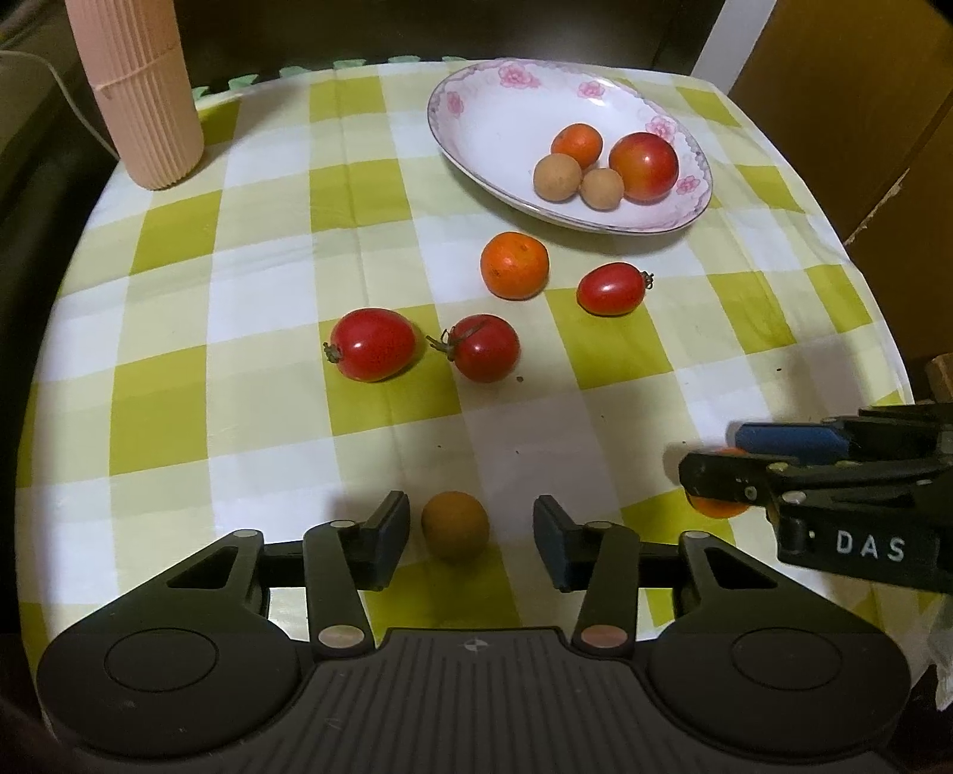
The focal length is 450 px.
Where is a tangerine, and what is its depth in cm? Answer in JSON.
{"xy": [514, 262], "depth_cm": 19.5}
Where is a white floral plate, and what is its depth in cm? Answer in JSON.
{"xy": [494, 116], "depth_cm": 25.7}
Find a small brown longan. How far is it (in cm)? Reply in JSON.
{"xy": [557, 175], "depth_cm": 21.7}
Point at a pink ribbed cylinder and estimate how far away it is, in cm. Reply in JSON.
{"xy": [170, 143], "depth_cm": 18.5}
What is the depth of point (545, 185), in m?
0.221
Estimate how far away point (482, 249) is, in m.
0.223
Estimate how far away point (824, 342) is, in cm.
23.8
